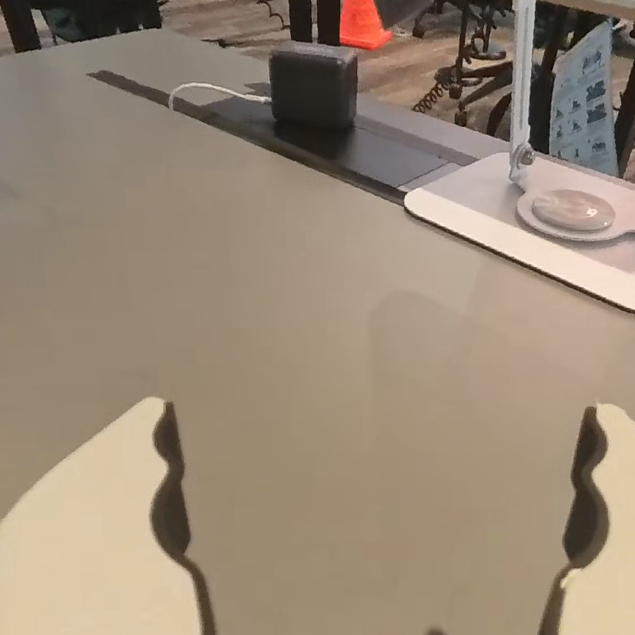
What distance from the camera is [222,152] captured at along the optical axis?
1.957 feet

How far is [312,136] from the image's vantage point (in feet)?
2.055

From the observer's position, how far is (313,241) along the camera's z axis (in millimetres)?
467

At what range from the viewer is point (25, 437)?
30.8cm
